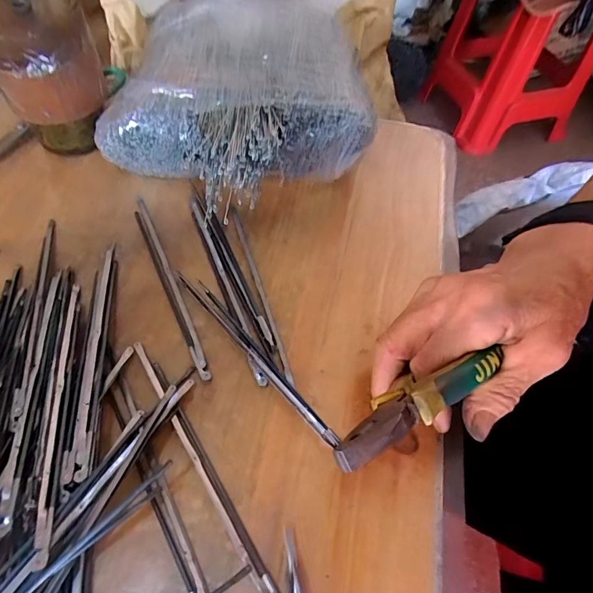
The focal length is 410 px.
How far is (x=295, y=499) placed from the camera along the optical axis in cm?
22.7

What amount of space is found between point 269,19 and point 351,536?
0.457 metres

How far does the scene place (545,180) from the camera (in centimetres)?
66.2

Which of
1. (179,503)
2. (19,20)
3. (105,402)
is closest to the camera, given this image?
(179,503)

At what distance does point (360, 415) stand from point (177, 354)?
0.425 feet

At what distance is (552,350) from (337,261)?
0.171 m

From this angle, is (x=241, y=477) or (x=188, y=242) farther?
(x=188, y=242)

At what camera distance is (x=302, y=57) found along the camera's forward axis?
14.60 inches

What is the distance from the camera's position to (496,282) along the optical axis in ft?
0.720

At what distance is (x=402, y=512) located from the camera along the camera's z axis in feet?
0.749

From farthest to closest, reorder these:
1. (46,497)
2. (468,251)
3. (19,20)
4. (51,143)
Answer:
(468,251)
(51,143)
(19,20)
(46,497)

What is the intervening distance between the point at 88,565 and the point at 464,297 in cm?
24.2

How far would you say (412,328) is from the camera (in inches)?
9.05

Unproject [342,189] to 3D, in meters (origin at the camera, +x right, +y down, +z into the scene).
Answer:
(0.041, -0.095, 0.386)

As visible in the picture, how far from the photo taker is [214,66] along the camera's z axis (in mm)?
376

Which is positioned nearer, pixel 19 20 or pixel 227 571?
pixel 227 571

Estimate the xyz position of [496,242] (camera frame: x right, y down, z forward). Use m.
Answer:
(0.365, -0.094, 0.788)

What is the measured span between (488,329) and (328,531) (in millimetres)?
139

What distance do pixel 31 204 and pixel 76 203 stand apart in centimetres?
3.9

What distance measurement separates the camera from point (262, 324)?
0.287 metres

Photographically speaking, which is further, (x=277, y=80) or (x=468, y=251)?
(x=468, y=251)

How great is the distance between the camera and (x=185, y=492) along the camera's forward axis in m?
0.225

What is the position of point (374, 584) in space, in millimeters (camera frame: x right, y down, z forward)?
(41, 156, 210)
